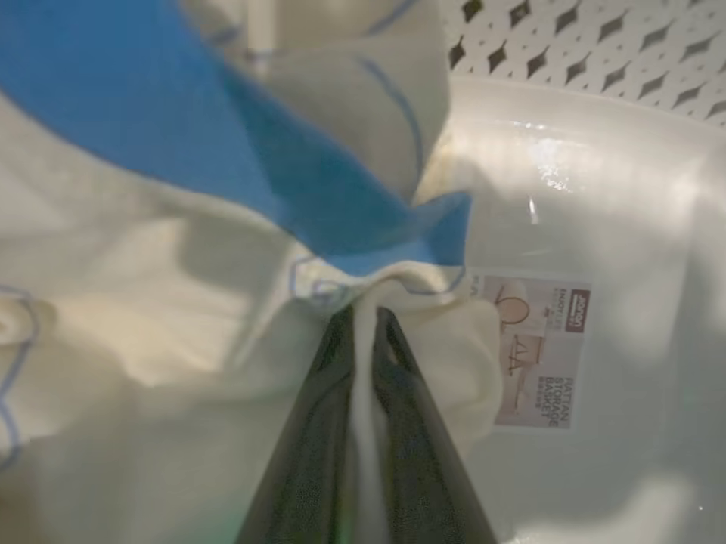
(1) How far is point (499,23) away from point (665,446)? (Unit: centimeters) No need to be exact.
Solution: About 18 centimeters
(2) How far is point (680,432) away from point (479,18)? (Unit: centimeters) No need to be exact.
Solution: About 18 centimeters
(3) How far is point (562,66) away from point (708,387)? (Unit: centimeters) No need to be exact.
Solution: About 15 centimeters
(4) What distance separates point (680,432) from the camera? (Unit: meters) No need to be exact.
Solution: About 0.15 meters
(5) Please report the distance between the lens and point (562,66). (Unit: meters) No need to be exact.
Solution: About 0.10 meters
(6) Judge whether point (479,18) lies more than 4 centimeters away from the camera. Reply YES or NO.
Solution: YES
